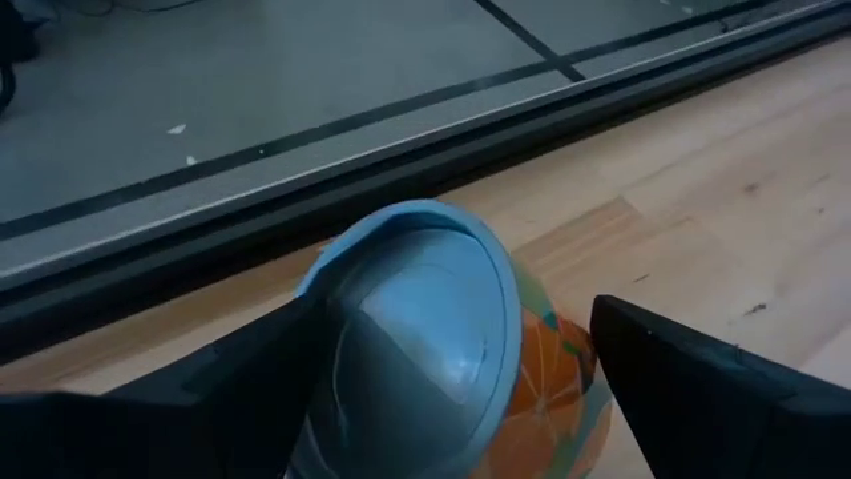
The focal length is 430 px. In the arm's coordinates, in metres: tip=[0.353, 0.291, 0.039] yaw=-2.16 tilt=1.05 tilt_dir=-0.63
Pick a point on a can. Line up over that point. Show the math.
Can: at (426, 347)
Where the gripper would land: (468, 318)
Offset right in the picture ~ -0.011 m
Offset up in the picture ~ -0.014 m
Picture right, in the arm's axes = (cos(yaw), sin(yaw)) = (cos(-2.16), sin(-2.16)) = (-0.556, -0.831)
Picture up, in the arm's axes = (-sin(yaw), cos(yaw)) = (0.831, -0.556)
Move = offset right * picture right + offset up * picture up = -0.011 * (-0.556, -0.831) + (-0.014) * (0.831, -0.556) = (-0.006, 0.017) m
Goal = tip + move = (0.353, 0.291) + (-0.006, 0.017) = (0.347, 0.308) m
Length of the move = sqrt((-0.006)**2 + 0.017**2) = 0.018 m
Already lined up (within 0.02 m)? 0.018 < 0.02, so yes
